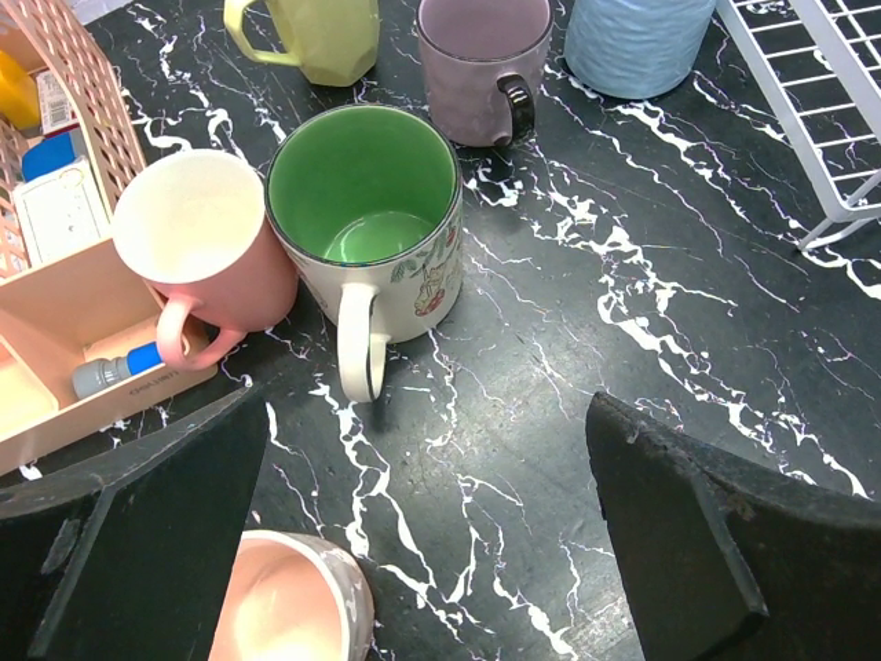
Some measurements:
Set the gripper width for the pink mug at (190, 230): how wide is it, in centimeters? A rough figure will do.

7

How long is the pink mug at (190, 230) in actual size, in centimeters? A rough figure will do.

11

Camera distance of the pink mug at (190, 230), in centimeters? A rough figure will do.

30

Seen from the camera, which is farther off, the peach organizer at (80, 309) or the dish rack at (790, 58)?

dish rack

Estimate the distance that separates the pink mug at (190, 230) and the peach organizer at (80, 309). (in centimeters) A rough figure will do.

10

